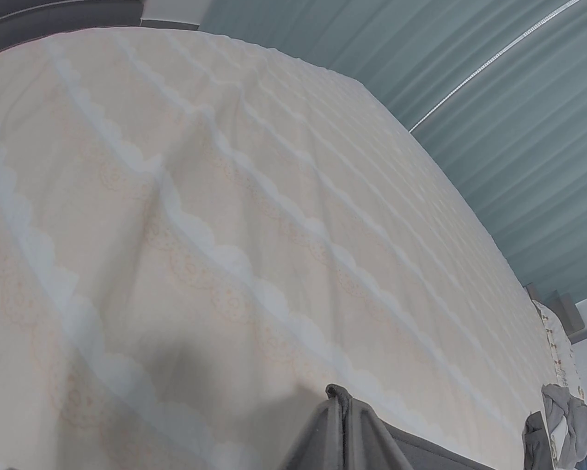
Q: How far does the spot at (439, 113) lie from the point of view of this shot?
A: 41.9 in
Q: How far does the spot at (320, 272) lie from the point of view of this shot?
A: 6.7 in
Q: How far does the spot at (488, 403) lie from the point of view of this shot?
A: 7.2 in
